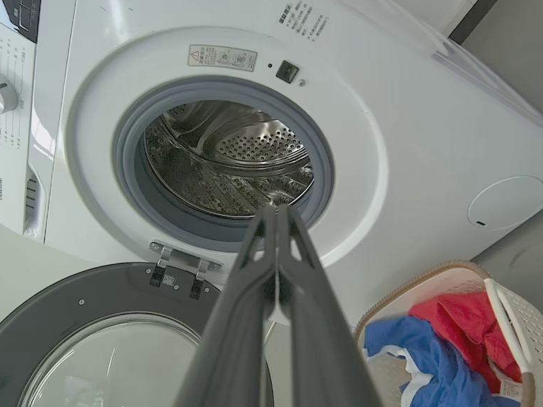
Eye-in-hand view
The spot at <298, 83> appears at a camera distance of 43.1 cm.
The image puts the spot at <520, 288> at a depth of 55.1 cm.
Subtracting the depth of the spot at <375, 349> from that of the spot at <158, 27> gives -24.4 cm.
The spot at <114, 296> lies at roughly 58.1 cm from the camera.
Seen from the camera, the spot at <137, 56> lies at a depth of 41.3 cm.
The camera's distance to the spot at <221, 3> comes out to 35.7 cm.
